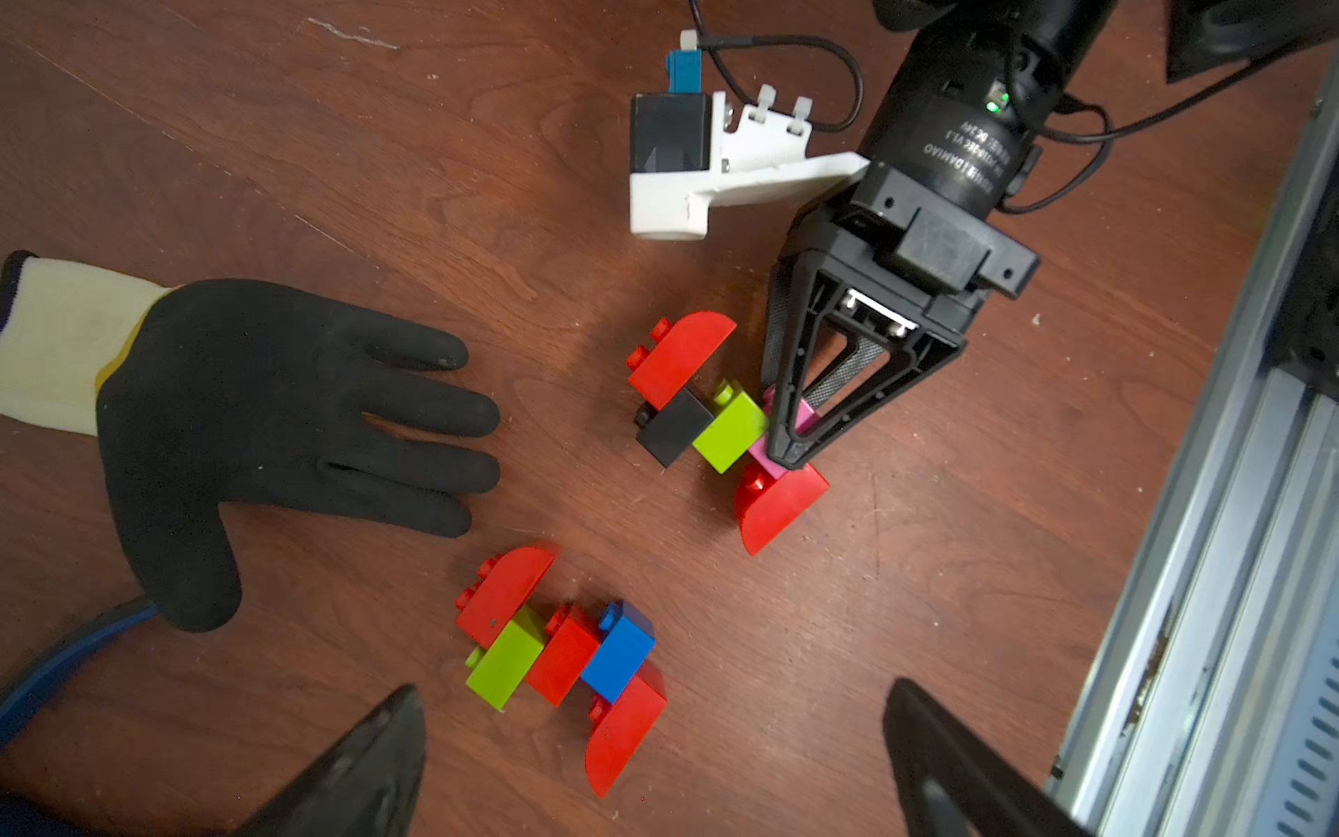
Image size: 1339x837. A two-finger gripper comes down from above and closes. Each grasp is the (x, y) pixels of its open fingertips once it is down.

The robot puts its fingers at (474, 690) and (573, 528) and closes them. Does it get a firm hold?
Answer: Yes

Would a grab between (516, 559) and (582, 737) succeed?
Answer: No

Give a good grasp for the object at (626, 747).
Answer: [[510, 718], [616, 568]]

